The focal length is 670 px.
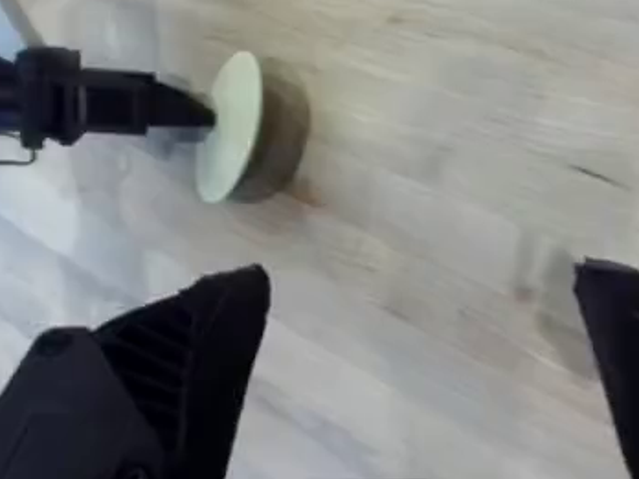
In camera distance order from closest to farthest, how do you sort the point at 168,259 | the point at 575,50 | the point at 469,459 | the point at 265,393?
the point at 575,50 < the point at 469,459 < the point at 265,393 < the point at 168,259

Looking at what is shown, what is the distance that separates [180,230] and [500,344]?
0.938ft

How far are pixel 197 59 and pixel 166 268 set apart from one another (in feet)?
0.572

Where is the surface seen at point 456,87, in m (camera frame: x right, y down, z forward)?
(0.090, -0.101, 0.436)

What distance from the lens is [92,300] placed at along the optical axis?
632 millimetres

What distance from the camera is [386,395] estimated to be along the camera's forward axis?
461mm

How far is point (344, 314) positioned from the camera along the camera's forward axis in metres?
0.482

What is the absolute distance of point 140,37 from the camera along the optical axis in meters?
0.605

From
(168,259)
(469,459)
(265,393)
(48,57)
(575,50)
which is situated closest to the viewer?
(575,50)

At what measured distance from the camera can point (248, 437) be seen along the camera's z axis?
52.9 cm

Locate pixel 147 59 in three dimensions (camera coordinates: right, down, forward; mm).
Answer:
(-144, -154, 599)

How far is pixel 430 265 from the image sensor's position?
0.444 m

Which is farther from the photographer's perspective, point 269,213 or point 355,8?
point 269,213

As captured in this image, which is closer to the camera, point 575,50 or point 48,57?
point 575,50

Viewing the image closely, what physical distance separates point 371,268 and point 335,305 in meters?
0.040

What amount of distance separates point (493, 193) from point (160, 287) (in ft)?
0.982

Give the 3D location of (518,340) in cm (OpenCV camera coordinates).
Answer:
(12.4, 6.3, 40.8)

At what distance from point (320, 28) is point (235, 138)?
103 millimetres

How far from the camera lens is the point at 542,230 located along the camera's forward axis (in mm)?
401

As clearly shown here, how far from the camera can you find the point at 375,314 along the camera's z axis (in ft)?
1.532

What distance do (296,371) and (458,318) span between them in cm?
13.6

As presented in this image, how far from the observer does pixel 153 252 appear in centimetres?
59.1

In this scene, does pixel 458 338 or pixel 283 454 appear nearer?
pixel 458 338
